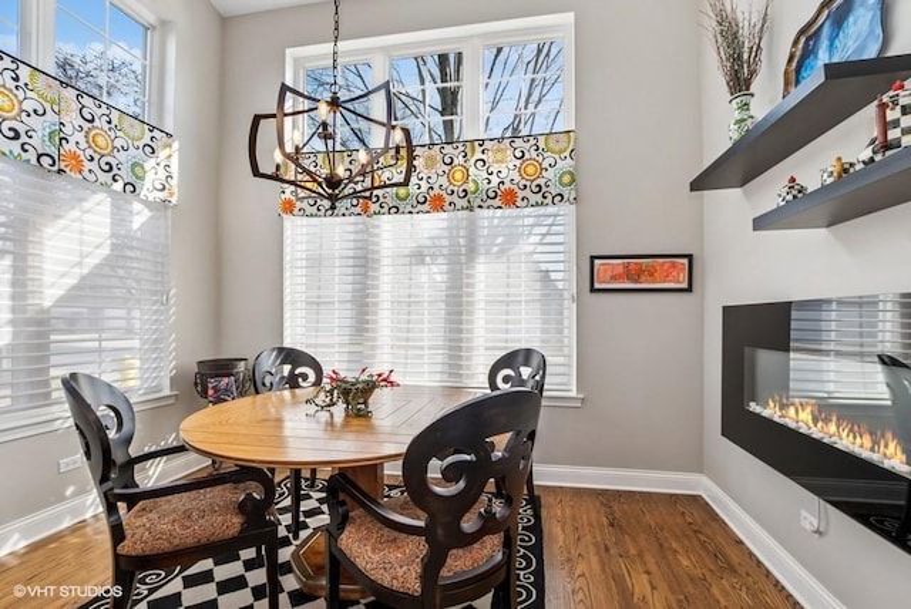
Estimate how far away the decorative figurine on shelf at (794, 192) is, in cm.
180.9
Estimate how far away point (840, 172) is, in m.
1.520
